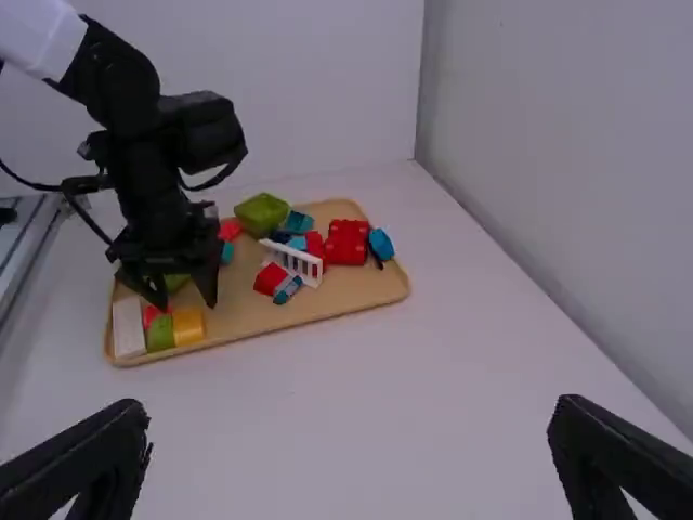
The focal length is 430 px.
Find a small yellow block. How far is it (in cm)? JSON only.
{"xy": [188, 320], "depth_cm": 50.1}
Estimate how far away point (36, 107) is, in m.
0.651
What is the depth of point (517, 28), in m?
0.553
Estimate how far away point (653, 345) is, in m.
0.444
